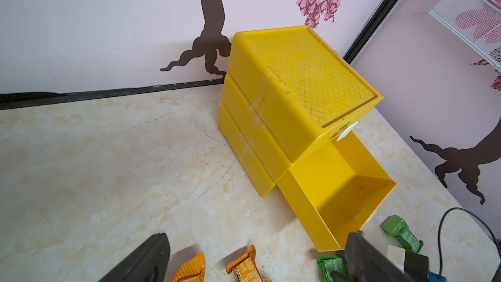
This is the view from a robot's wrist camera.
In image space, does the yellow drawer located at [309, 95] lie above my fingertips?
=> Yes.
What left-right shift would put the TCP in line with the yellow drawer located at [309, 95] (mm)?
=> Probably 80 mm right.
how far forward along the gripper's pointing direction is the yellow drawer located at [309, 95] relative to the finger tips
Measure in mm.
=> About 207 mm along the axis.
